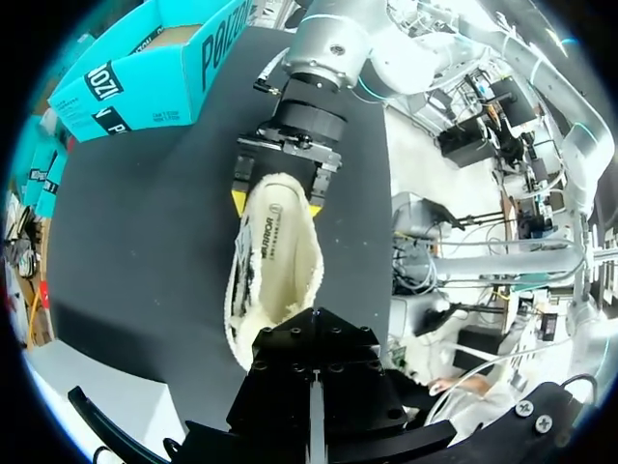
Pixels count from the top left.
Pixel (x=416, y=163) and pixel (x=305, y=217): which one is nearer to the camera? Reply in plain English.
The closer one is pixel (x=305, y=217).
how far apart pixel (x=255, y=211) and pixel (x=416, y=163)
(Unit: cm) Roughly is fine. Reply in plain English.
About 177 cm.
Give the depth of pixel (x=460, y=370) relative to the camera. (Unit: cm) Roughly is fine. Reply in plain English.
Maybe 161 cm.
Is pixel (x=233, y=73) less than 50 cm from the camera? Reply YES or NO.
YES
